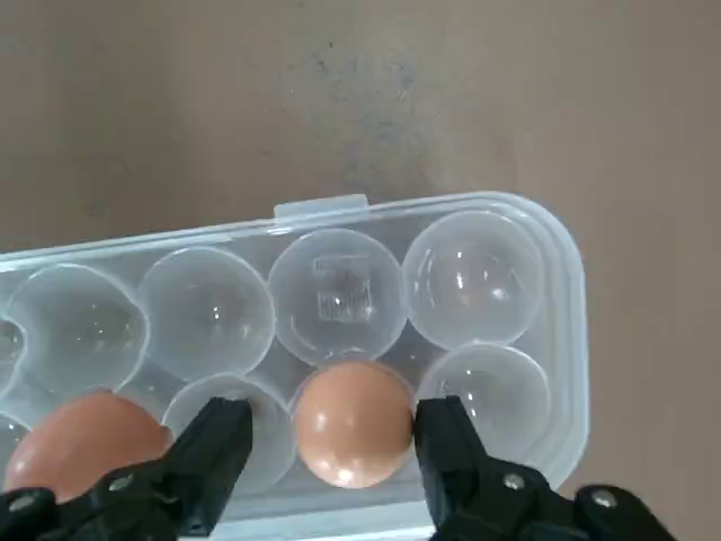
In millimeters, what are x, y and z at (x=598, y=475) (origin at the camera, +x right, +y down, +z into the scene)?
(104, 88, 190)

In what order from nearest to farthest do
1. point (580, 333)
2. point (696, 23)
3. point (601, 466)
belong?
1. point (580, 333)
2. point (696, 23)
3. point (601, 466)

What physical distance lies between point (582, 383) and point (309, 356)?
9.5 centimetres

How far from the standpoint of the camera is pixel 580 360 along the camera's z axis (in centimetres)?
14.5

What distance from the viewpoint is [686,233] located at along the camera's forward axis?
0.175 meters

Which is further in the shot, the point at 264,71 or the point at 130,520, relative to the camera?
the point at 264,71

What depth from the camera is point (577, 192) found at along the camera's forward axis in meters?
0.173

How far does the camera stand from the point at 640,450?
188 mm

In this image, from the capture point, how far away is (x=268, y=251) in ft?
0.499

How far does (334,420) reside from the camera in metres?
0.128

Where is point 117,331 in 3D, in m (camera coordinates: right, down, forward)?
(-0.094, 0.022, 0.165)

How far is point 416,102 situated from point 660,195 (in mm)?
105

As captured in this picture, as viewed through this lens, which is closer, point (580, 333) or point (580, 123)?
point (580, 333)

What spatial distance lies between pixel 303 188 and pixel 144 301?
0.240ft

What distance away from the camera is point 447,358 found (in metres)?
0.161

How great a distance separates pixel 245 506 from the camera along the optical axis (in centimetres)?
17.1

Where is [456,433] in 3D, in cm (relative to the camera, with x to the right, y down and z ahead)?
(2.4, 4.0, 11.1)

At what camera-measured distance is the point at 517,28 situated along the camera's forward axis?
0.541 ft

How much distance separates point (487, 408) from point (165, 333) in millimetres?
128

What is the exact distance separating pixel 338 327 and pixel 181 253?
62 mm

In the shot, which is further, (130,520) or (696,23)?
(696,23)

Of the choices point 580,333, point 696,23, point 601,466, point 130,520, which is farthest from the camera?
point 601,466

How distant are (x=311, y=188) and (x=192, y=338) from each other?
2.92 inches
